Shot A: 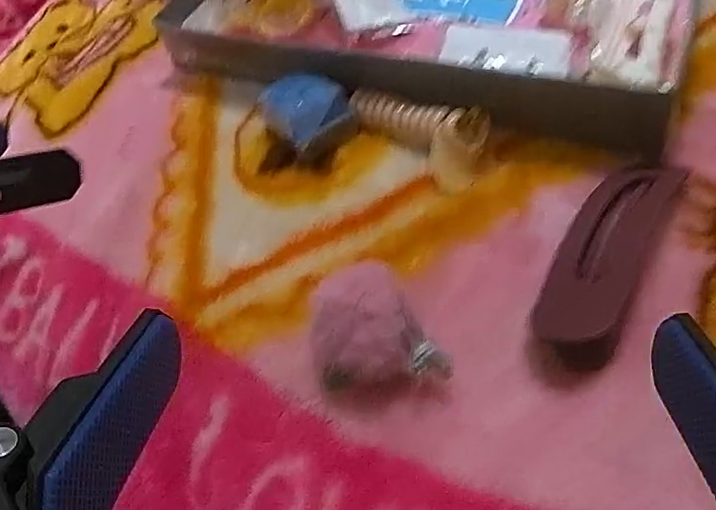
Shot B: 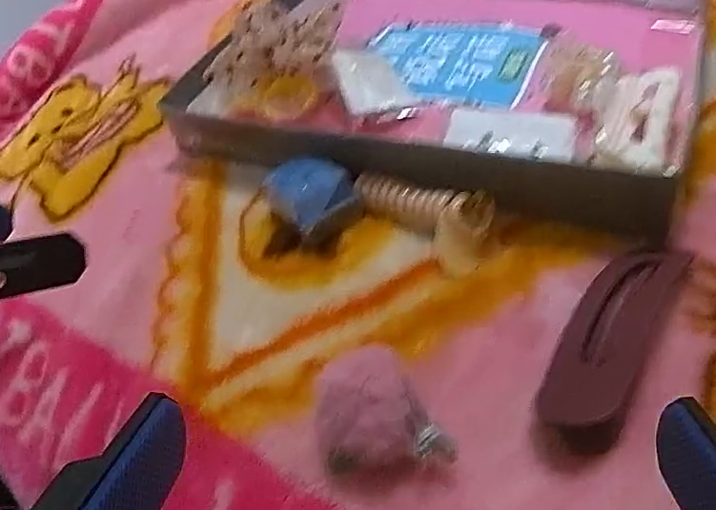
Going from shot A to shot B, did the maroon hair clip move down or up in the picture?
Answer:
down
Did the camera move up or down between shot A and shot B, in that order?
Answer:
up
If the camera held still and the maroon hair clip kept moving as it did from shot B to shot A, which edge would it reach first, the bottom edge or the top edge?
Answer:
the top edge
